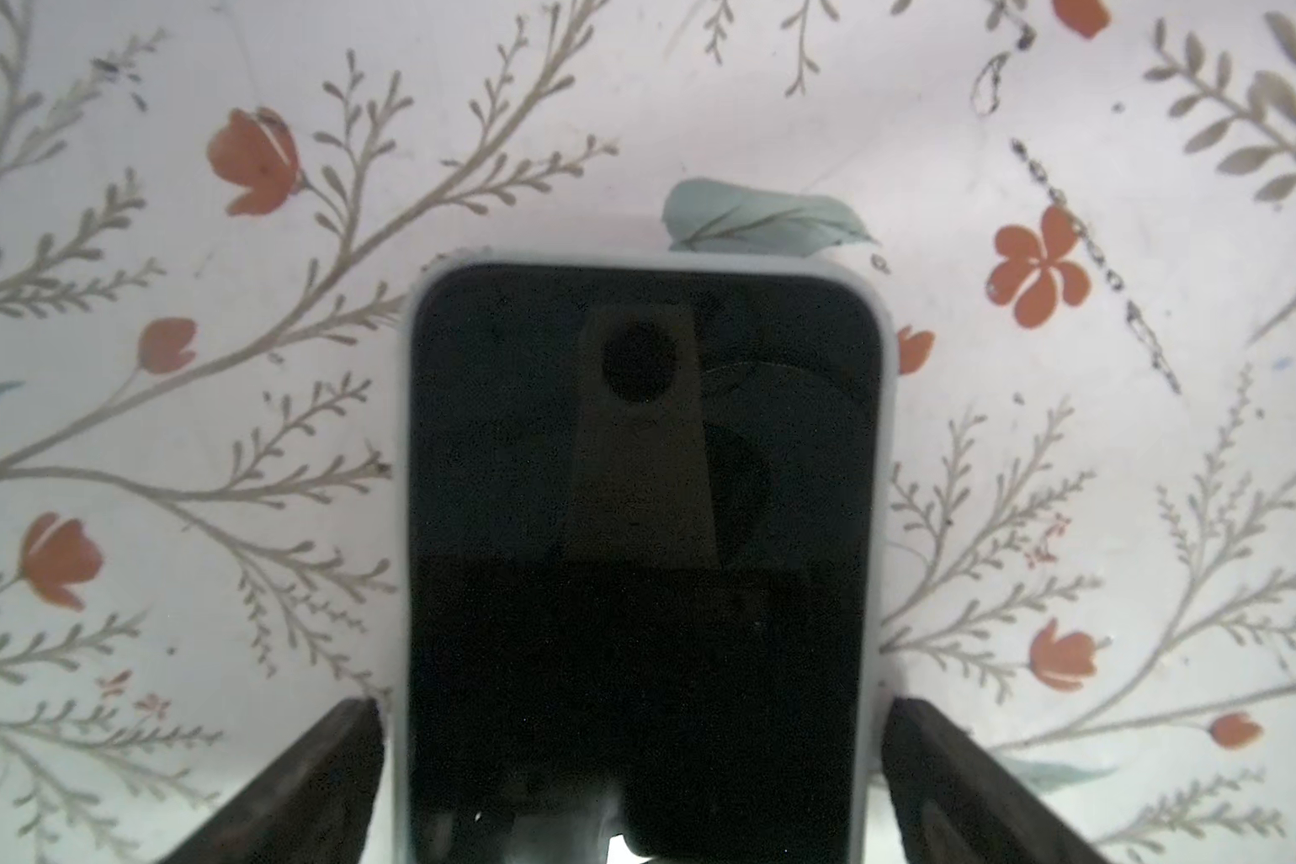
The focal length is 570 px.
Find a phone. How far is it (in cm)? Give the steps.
Pixel: (558, 719)
Edges: (409, 582), (871, 594)
Size in pixels = √((871 − 409)² + (594 − 582)²) = 462 px
Physical size ≈ 6.8 cm
Depth = focal length × physical size ÷ size in pixels = 570 × 6.8 ÷ 462 = 8.4 cm
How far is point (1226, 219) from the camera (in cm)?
8.1
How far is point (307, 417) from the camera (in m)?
0.089
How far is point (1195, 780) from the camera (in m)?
0.089
